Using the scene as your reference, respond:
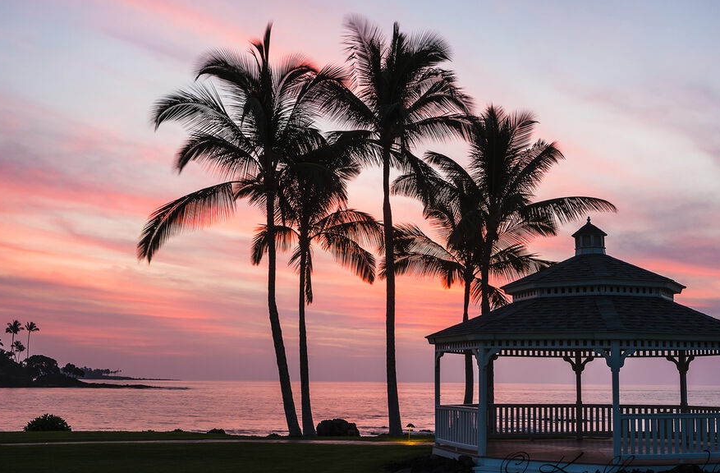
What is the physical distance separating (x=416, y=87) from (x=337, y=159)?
436cm

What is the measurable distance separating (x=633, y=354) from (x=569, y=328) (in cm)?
177

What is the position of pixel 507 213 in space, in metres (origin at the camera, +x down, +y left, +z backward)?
(-0.98, -6.37, -32.69)

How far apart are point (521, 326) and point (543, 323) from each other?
1.69ft

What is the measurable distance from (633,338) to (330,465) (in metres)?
8.44

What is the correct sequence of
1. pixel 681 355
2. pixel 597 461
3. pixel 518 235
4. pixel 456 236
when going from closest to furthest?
pixel 597 461 → pixel 681 355 → pixel 456 236 → pixel 518 235

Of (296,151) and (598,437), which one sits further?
(296,151)

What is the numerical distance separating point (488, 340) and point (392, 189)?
18658mm

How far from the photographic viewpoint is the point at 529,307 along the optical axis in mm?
19357

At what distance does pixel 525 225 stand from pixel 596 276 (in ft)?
58.4

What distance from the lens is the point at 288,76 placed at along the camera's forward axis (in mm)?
31818

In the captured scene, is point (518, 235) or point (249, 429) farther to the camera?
point (249, 429)

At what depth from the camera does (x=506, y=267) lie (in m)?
40.1

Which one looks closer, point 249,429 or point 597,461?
point 597,461

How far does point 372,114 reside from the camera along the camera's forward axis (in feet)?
99.1

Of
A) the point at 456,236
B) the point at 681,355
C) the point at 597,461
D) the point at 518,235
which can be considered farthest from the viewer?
the point at 518,235

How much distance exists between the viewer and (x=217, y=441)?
26.5 m

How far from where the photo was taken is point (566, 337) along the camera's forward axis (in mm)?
16887

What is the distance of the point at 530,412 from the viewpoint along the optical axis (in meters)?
24.2

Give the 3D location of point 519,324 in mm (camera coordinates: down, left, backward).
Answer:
(2081, -3760, -17853)

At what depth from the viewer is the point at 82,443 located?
83.6ft

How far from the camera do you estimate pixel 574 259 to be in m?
21.7

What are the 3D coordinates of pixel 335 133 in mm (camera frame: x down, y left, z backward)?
(-4035, 960, -29937)
